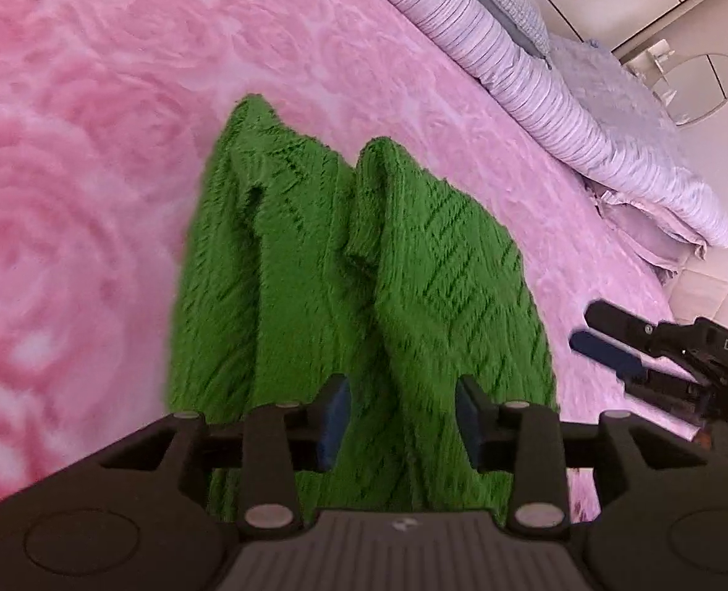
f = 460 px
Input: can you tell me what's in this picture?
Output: a robot gripper is over a green cable-knit garment on a pink rose-patterned bed, with pale bedding and a second gripper off to the side.
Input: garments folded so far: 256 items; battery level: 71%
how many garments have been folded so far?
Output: 256 items
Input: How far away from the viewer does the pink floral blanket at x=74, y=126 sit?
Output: Around 7.4 inches.
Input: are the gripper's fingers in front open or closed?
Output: they're open, with a gap between them.
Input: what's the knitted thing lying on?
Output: a pink floral bed cover
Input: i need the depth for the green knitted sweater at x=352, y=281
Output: Around 9.4 inches.
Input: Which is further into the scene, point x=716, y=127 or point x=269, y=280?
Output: Point x=716, y=127.
